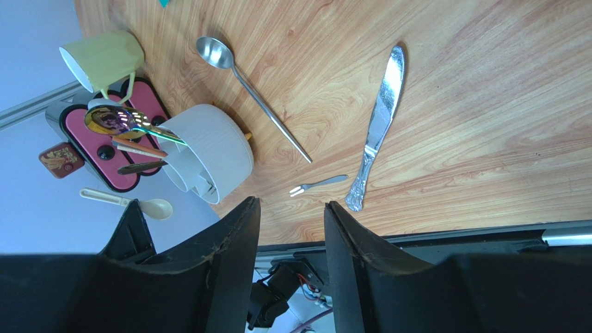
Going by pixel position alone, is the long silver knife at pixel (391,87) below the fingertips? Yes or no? no
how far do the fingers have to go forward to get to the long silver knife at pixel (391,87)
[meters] around 0.131 m
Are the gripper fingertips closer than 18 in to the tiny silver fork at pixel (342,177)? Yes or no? yes
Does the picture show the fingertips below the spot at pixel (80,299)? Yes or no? no
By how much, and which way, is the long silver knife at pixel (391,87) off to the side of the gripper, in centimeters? right 8.5 cm
